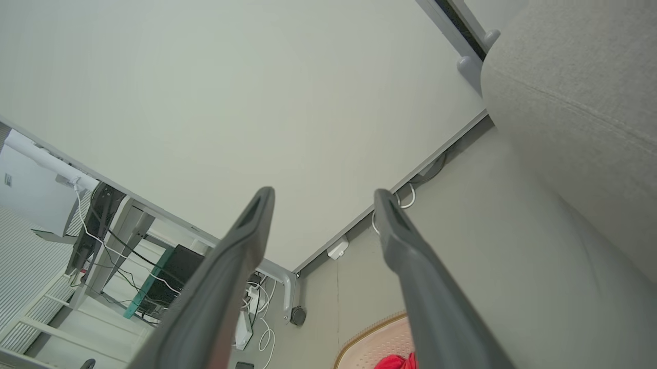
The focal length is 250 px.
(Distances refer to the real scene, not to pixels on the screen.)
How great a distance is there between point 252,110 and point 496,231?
67.4cm

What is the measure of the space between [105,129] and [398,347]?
946 mm

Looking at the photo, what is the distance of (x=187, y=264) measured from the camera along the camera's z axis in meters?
2.001

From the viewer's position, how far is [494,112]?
1.259 ft

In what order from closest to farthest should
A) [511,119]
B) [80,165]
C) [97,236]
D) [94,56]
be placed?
[511,119] < [94,56] < [80,165] < [97,236]

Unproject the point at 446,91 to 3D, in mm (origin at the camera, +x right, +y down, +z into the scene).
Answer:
(323, -244, 666)

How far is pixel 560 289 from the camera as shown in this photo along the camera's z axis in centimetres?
41.1

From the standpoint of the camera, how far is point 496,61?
355 mm

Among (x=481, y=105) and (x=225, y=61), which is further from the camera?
(x=481, y=105)

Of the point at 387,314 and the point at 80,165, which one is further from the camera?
the point at 80,165

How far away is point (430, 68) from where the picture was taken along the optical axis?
2.080 ft

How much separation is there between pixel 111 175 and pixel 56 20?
43.8 cm

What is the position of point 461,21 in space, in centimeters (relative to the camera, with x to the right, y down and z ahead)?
(32.1, -38.6, 58.2)

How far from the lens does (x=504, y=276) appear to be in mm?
494

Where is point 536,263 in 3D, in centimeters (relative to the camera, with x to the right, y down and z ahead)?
(39.9, 15.4, 46.2)

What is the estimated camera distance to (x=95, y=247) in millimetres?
1050

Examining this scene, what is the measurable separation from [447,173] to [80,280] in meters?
1.666

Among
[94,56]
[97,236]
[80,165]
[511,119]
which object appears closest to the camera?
[511,119]

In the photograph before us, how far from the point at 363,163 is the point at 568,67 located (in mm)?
560

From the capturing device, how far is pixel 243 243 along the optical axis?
0.254ft

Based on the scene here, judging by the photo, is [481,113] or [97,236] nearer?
[481,113]

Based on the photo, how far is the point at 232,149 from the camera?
29.43 inches

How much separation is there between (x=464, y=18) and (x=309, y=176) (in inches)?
22.63
